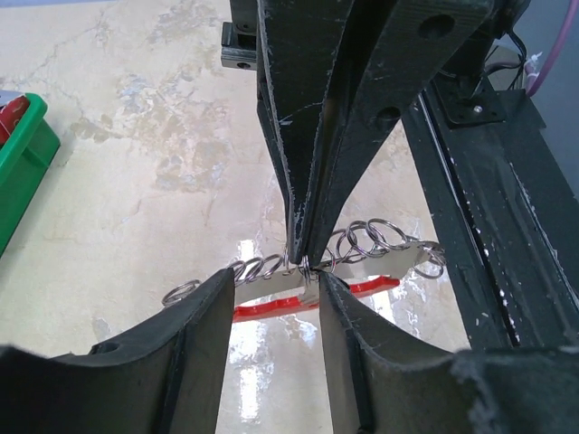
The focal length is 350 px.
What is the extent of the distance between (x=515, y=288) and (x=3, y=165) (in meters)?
0.501

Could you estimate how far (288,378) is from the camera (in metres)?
0.298

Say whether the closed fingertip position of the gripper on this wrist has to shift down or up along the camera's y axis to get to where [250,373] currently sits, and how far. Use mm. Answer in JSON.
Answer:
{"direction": "down", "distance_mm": 107}

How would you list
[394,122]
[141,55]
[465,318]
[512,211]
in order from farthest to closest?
1. [141,55]
2. [512,211]
3. [465,318]
4. [394,122]

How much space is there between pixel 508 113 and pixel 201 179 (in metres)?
0.376

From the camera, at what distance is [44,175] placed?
1.332 ft

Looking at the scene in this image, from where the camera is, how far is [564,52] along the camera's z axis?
472mm

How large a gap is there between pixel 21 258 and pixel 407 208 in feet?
1.324

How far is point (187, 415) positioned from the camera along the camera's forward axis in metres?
0.081

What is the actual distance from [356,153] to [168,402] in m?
0.090

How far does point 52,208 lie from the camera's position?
38.5 centimetres

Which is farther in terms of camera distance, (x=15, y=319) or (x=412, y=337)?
(x=15, y=319)

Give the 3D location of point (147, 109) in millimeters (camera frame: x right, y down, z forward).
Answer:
(-191, -142, 453)

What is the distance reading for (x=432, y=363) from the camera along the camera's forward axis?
4.0 cm

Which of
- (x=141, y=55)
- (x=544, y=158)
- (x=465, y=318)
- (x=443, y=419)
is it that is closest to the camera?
(x=443, y=419)

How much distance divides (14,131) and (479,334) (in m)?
0.493

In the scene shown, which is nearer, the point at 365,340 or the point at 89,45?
the point at 365,340

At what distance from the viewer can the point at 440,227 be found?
1.193 feet

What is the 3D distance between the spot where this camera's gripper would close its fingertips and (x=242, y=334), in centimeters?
18.9

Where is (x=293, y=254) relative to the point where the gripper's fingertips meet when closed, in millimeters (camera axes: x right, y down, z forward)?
(7, -9, 6)

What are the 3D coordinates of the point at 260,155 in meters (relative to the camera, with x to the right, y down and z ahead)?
(-0.041, -0.076, 0.413)

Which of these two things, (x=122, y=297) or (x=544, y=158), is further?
(x=544, y=158)

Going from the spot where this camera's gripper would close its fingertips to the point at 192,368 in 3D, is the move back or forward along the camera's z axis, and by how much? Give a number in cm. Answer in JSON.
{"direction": "back", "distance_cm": 6.5}

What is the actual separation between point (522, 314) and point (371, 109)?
0.301 m

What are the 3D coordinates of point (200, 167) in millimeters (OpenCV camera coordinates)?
(-110, -60, 407)

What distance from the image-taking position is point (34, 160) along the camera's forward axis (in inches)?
15.14

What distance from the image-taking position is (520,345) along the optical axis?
30.2 centimetres
